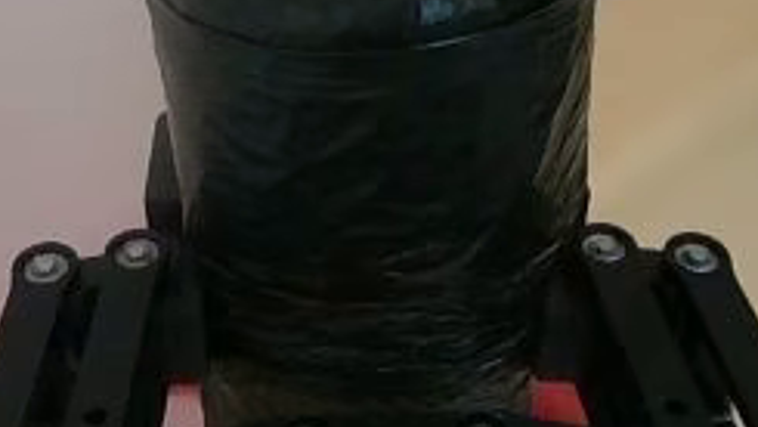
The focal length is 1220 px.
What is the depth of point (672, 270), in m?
0.152
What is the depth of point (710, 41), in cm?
57.7
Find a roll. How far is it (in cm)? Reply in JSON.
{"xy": [369, 81], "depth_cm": 13.4}
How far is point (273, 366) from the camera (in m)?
0.154
